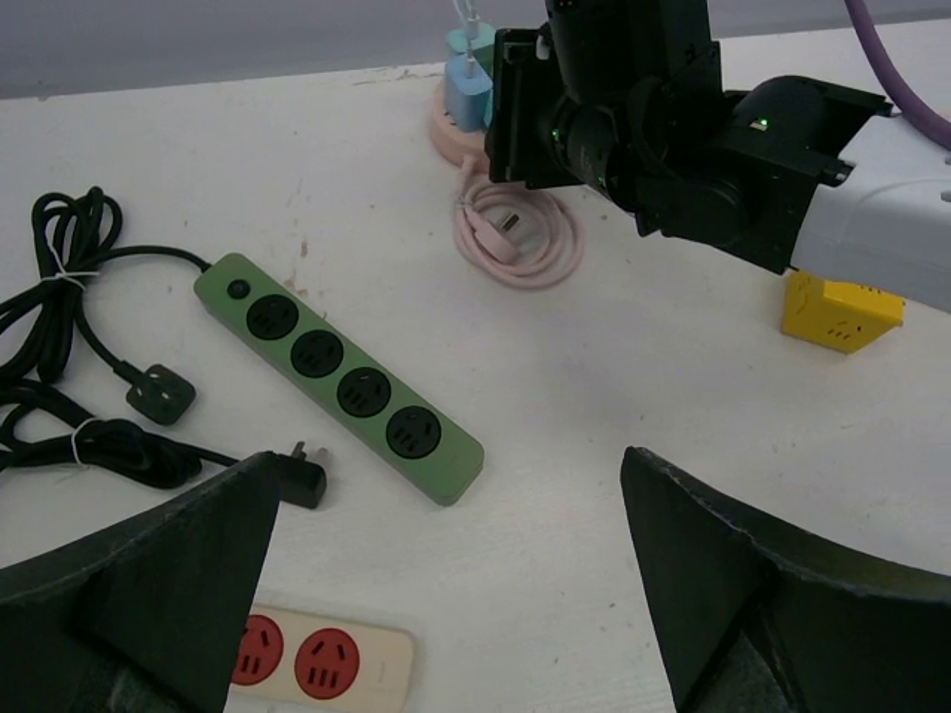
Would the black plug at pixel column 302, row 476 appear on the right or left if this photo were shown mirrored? right
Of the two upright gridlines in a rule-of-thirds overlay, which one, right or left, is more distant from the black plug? right
